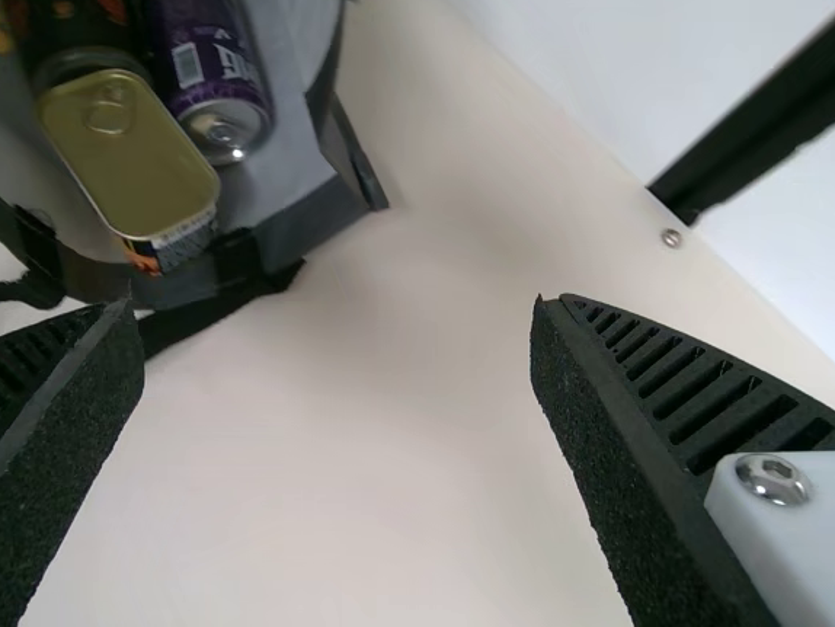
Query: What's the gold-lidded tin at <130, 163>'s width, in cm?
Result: Maybe 5.7 centimeters.
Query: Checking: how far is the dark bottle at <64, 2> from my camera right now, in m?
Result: The depth is 0.290 meters.
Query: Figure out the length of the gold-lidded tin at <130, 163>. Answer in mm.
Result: About 103 millimeters.
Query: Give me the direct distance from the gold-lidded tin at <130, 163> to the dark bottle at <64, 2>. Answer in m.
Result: That's roughly 0.096 meters.
